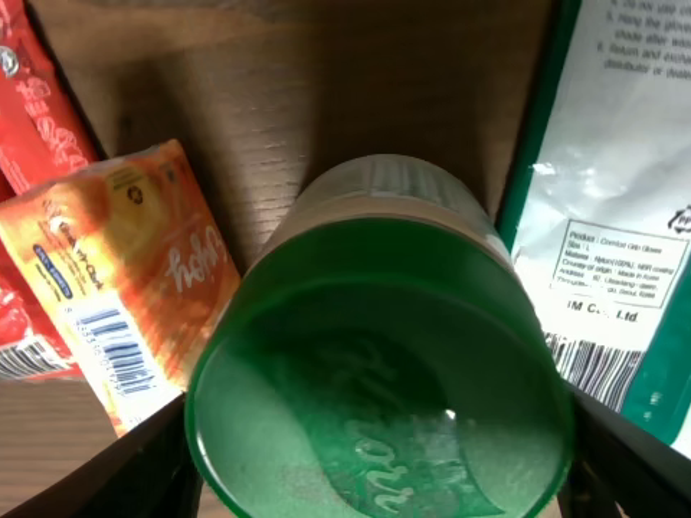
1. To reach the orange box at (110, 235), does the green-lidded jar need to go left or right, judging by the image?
Left.
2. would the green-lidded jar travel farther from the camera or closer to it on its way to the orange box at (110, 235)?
Farther.
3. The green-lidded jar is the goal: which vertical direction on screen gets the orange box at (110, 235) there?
Down.
